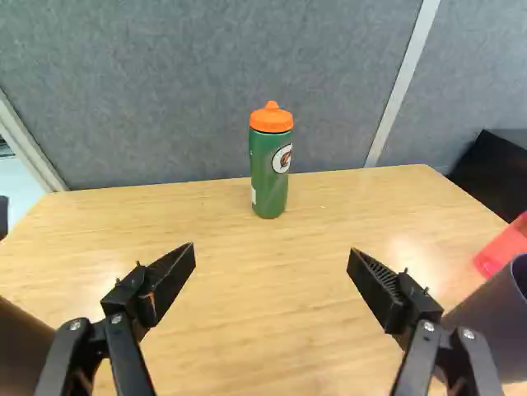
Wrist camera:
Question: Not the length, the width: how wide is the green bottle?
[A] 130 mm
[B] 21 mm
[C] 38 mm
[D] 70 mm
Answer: [D] 70 mm

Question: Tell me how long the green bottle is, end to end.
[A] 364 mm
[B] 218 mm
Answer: [B] 218 mm

